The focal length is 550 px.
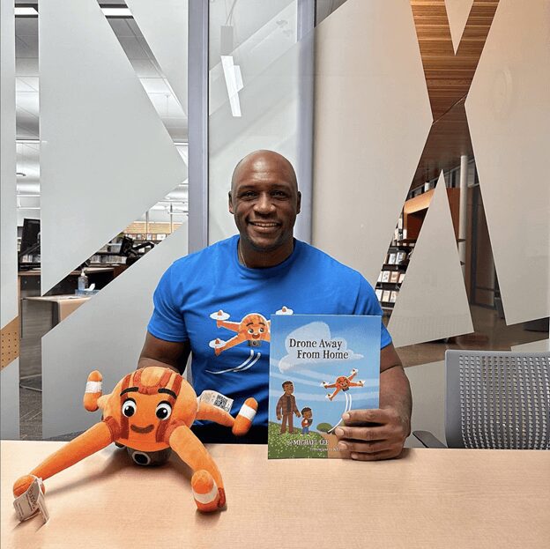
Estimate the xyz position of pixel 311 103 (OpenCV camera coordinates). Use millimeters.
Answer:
(179, -835, 2697)

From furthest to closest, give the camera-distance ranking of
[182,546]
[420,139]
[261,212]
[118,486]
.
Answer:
[420,139], [261,212], [118,486], [182,546]

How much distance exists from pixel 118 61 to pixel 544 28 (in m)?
2.05

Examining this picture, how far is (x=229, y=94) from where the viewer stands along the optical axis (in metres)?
2.69

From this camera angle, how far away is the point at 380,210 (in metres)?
2.71

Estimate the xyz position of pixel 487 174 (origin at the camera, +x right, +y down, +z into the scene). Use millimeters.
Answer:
(1041, -487, 2703)

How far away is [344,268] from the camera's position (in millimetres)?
1715

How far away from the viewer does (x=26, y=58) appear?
2.67m

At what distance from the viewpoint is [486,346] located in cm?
278

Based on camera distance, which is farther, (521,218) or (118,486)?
(521,218)

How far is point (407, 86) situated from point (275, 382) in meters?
2.04

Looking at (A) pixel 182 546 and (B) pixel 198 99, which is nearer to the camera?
(A) pixel 182 546

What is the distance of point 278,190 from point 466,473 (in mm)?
983

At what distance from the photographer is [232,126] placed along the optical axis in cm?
270

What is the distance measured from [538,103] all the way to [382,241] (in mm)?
1016

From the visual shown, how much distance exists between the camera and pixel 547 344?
9.18 feet

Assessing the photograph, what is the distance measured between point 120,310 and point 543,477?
7.04 ft

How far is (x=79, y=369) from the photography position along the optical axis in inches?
108

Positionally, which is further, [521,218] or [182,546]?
[521,218]

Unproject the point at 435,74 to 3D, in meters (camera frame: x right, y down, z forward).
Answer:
(0.77, -0.96, 2.65)

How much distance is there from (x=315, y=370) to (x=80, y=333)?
1.97 meters

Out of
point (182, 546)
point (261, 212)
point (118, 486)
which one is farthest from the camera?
point (261, 212)

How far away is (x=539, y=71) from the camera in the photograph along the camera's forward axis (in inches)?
106
